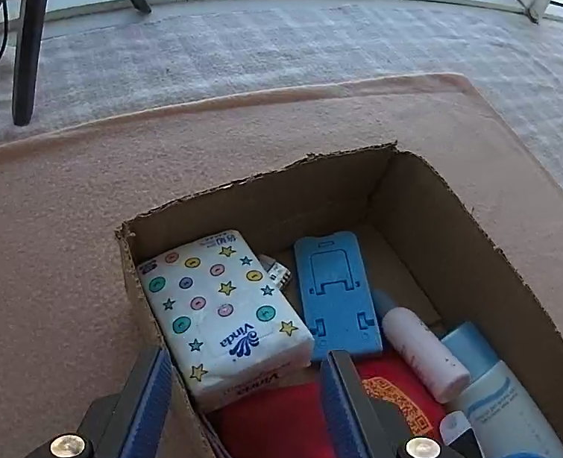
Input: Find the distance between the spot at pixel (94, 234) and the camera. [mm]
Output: Approximately 250 mm
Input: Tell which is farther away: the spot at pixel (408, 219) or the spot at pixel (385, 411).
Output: The spot at pixel (408, 219)
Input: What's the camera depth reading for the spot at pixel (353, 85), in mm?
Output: Approximately 397 mm
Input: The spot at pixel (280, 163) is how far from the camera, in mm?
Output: Approximately 314 mm
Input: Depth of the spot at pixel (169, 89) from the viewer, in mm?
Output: Approximately 345 mm
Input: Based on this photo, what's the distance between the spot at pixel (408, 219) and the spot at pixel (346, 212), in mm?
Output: Approximately 38 mm
